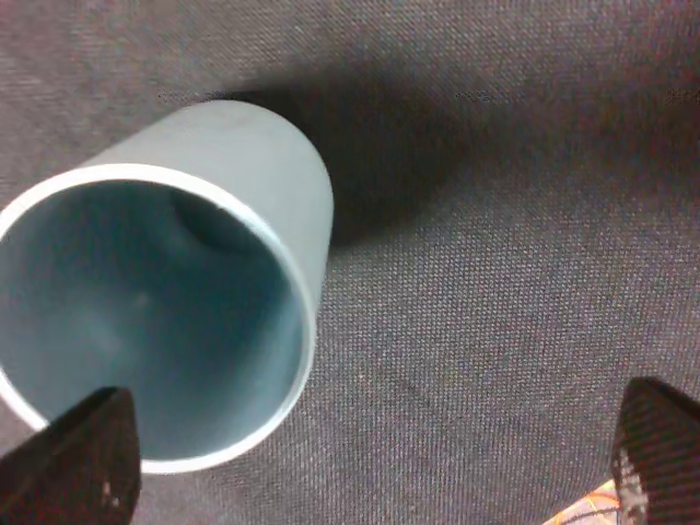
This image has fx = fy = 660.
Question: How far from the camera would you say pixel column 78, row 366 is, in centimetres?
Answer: 16.4 centimetres

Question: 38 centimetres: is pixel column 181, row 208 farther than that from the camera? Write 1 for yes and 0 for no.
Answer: 0

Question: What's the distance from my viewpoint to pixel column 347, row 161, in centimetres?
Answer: 23.1 centimetres

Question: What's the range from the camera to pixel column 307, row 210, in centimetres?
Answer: 16.8 centimetres

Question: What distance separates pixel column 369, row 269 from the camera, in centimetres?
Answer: 24.6 centimetres

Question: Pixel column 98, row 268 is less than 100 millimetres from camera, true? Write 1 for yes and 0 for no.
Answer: 0

